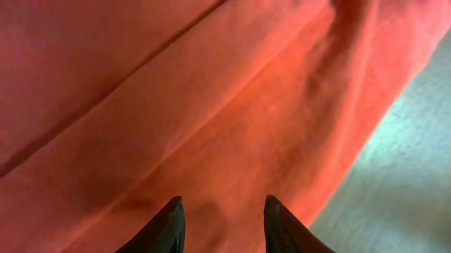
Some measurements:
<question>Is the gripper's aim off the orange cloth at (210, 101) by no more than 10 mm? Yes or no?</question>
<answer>No.</answer>
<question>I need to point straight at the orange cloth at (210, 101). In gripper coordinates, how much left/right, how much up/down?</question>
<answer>8 mm to the left, 31 mm up.</answer>
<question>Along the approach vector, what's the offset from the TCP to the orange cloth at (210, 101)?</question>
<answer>43 mm.</answer>
